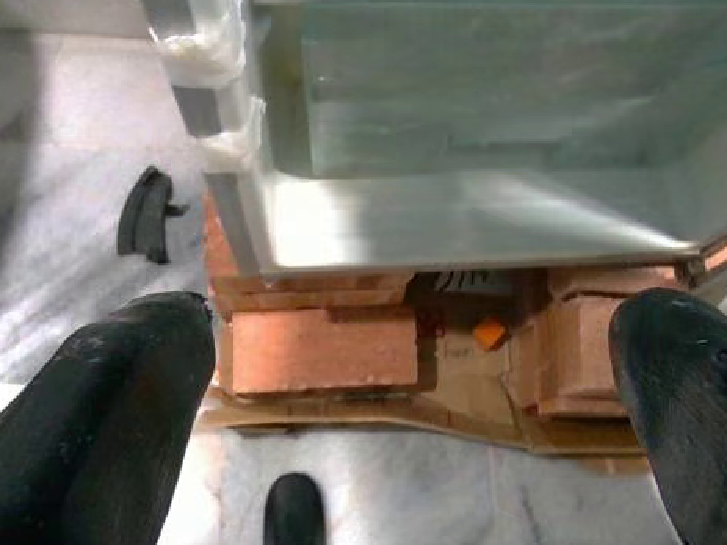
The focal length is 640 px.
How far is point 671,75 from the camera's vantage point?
45.7 cm

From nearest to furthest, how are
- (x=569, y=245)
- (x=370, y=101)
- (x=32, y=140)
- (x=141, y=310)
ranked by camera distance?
(x=141, y=310), (x=370, y=101), (x=569, y=245), (x=32, y=140)

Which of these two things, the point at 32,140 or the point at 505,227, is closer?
the point at 505,227

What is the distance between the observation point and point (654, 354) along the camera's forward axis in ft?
0.280

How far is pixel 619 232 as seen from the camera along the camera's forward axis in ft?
1.844

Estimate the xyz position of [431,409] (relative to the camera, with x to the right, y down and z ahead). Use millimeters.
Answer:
(77, 155, 708)

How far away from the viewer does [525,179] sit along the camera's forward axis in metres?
0.569

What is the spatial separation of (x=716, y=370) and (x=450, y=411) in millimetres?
659

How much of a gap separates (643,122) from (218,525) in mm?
571

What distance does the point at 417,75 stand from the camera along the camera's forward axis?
17.11 inches

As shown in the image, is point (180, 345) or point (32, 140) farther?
point (32, 140)

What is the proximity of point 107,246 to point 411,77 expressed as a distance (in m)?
0.480

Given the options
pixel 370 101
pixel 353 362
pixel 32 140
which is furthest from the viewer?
pixel 32 140

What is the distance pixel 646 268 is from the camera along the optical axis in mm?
600

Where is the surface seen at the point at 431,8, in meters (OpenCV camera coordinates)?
(0.039, -0.152, 0.364)

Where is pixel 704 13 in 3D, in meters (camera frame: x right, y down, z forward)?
(0.207, -0.157, 0.378)

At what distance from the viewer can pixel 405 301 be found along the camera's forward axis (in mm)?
713

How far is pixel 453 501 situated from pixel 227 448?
0.842ft

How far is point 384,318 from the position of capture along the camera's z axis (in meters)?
0.686

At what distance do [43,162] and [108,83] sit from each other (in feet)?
0.438

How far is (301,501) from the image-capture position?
66.9cm

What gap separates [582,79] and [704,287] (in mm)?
243
